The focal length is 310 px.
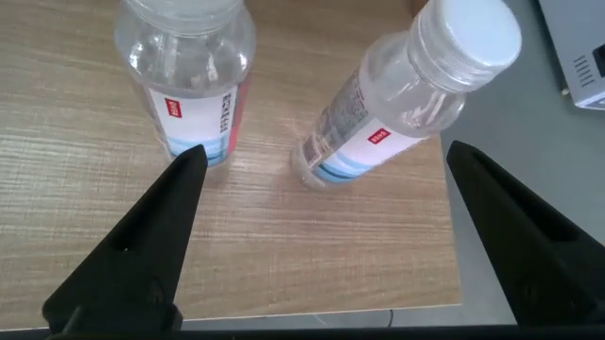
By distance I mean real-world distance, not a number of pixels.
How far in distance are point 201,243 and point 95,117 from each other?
13.8 cm

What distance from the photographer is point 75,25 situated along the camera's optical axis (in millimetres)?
271

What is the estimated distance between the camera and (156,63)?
117mm

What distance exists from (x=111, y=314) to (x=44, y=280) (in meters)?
0.22

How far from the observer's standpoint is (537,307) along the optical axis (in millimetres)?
76

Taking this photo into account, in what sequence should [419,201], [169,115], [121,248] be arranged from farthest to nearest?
[419,201] → [169,115] → [121,248]

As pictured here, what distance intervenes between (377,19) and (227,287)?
1.119 feet

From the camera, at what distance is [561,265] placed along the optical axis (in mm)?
69

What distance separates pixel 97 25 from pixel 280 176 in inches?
8.47

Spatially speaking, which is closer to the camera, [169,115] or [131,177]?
[169,115]

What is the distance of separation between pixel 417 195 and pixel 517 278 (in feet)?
0.83

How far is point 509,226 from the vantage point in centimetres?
8.6

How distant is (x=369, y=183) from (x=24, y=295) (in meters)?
0.29

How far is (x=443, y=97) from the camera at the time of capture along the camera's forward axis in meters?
0.14

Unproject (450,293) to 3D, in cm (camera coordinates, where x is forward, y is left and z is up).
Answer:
(30.8, -14.9, -12.5)

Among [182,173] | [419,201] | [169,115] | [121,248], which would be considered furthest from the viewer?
[419,201]

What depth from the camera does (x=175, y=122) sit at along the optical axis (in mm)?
150

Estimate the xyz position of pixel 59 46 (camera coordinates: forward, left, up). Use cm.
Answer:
(26.2, 20.9, 10.5)

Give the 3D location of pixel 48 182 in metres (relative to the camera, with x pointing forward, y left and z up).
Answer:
(0.234, 0.195, -0.011)

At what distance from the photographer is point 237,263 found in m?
0.26

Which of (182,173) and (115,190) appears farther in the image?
(115,190)

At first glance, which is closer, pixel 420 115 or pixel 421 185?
pixel 420 115

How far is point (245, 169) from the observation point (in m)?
0.28
